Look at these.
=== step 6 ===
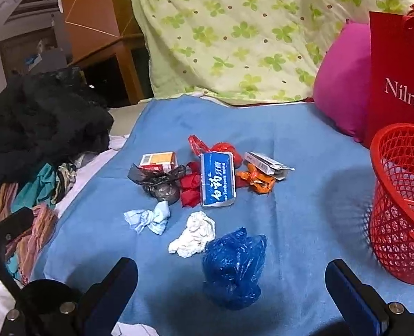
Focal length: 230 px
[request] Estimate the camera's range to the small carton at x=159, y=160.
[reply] 51.1 cm.
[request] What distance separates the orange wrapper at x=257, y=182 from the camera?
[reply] 38.6 cm.
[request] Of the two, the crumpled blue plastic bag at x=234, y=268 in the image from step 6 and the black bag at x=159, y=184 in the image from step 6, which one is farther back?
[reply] The black bag.
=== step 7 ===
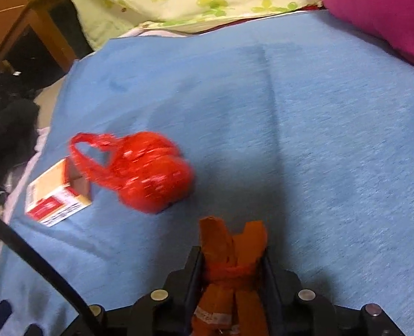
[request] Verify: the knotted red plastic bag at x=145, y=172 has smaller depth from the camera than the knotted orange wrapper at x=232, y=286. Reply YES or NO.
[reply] NO.
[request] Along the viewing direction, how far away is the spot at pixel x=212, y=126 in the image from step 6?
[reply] 72.6 cm.
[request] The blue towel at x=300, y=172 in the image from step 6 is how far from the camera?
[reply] 41.2 cm.
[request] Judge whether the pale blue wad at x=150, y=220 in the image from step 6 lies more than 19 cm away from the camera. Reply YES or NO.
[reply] YES.
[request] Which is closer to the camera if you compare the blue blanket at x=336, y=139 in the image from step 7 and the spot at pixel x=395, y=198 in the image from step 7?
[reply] The spot at pixel x=395, y=198 in the image from step 7.
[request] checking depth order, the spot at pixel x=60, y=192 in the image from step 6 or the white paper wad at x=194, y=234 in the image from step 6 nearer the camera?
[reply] The white paper wad at x=194, y=234 in the image from step 6.
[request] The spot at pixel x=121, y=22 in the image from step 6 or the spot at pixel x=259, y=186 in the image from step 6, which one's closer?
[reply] The spot at pixel x=259, y=186 in the image from step 6.
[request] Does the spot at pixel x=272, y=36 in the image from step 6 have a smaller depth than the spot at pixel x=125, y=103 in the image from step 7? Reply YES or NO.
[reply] NO.
